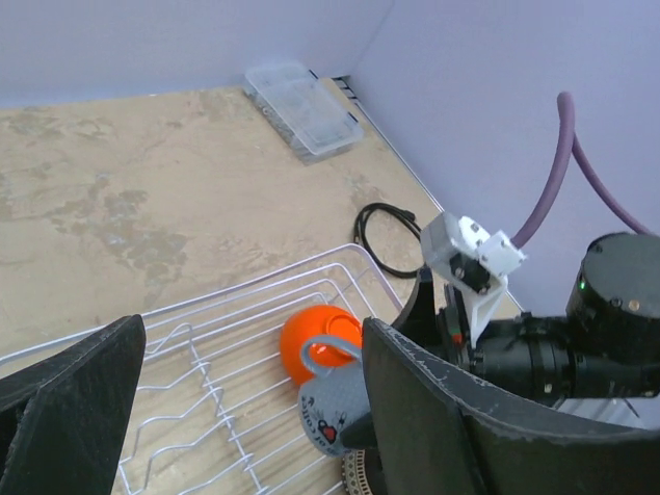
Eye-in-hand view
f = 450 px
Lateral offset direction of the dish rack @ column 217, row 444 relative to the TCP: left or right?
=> Confirmed: left.
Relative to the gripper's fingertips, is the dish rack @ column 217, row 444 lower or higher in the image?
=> In the image, the dish rack @ column 217, row 444 appears lower than the gripper's fingertips.
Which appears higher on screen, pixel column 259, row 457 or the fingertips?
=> The fingertips are higher in the photo.
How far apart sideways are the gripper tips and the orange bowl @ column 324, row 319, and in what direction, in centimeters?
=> Around 6.4 cm to the right.
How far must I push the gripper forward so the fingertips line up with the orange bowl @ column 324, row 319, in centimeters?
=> The orange bowl @ column 324, row 319 is 19.9 cm ahead.
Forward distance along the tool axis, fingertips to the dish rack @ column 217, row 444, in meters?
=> 0.082 m ahead.
